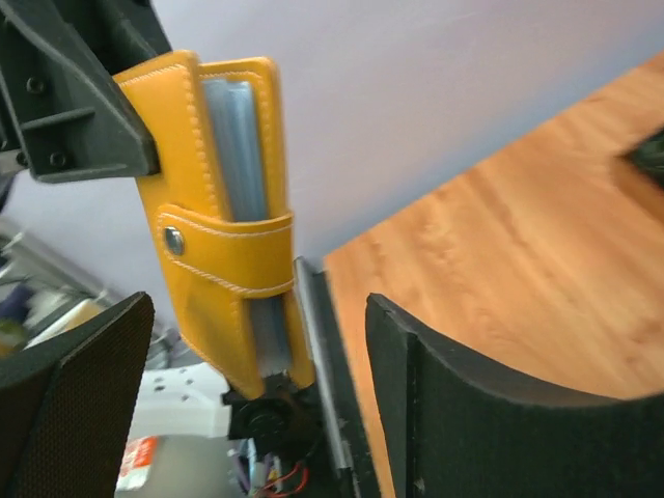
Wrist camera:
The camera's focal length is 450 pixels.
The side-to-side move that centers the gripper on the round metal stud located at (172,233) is 0.026m left.
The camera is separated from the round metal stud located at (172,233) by 0.138m.
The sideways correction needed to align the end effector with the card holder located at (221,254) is 0.010m left.
